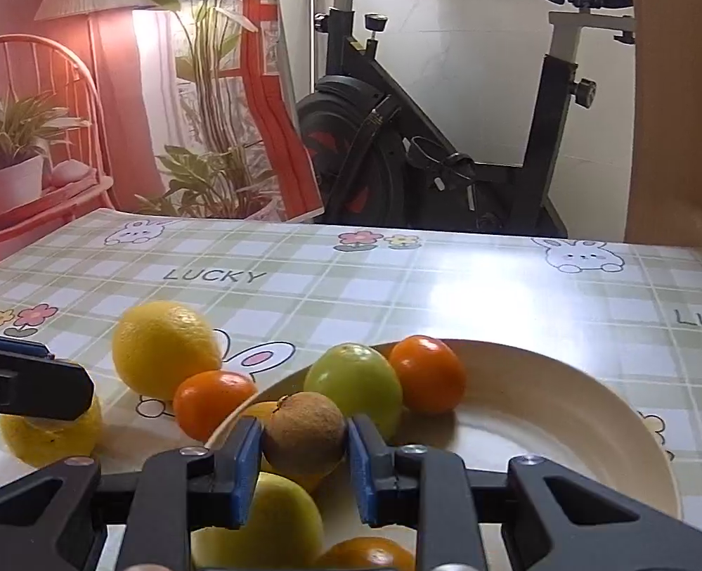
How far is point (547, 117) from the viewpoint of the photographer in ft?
2.959

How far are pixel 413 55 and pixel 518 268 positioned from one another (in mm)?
1164

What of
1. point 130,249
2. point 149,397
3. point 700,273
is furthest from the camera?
point 130,249

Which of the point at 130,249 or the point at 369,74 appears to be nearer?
the point at 130,249

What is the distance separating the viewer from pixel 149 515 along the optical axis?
67 millimetres

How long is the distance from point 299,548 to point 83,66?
1006mm

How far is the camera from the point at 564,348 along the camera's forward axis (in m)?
0.299

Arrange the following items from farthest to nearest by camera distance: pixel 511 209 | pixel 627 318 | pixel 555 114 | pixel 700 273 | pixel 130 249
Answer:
pixel 511 209 > pixel 555 114 > pixel 130 249 > pixel 700 273 > pixel 627 318

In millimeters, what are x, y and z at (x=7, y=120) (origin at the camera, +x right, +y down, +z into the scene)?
(-615, -308, 771)

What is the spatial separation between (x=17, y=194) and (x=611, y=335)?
96.8cm

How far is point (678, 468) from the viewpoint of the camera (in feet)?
0.659

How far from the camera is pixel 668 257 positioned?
40.2 centimetres

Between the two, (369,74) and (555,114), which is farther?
(369,74)

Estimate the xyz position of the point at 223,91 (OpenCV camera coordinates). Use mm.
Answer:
(-293, -459, 1153)

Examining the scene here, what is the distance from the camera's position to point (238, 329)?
351 mm

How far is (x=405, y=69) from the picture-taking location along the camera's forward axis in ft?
4.606

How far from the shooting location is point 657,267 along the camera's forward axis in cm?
38.4

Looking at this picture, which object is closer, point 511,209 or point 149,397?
point 149,397

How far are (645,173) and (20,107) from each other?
3.271 feet

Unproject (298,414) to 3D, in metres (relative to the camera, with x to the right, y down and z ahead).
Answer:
(-0.014, 0.034, 0.137)

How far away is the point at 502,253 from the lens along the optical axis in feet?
1.414

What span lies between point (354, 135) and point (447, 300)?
0.970m

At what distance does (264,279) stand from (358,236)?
113mm
